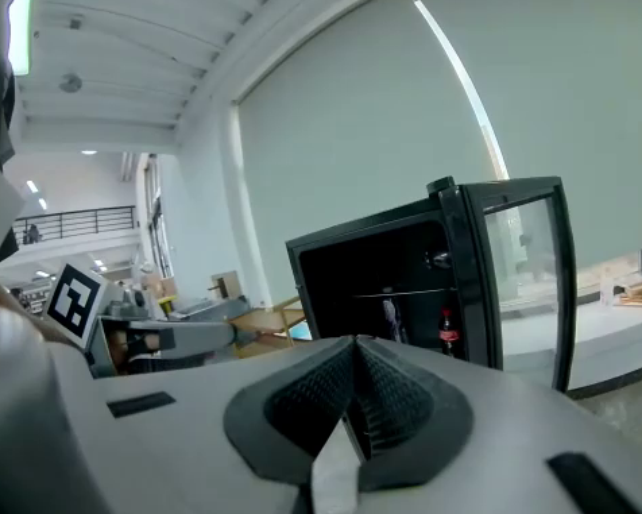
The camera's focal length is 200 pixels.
**I'd like the distance from the camera to pixel (178, 197).**
Somewhere near 241.0 cm.

**Give the depth of the bottle @ (448, 325) relative to the camera.**
Close to 49.4 cm.

**Answer this for the image: pixel (461, 118) closer to the camera than pixel (335, 74)? Reply YES or NO.**
YES

**how far apart the bottle @ (448, 325) and pixel (244, 198)**
About 173.1 cm.

**I'm wondering how far pixel (178, 197) is from pixel (461, 118).**
Estimated: 307.9 cm.

**Pixel (339, 189) vs pixel (266, 333), which is nearer the lens?**
That would be pixel (339, 189).

**Depth to pixel (244, 198), please.**
Approximately 171.0 cm.

**camera to pixel (349, 213) distance pls**
Somewhere near 118.1 cm.

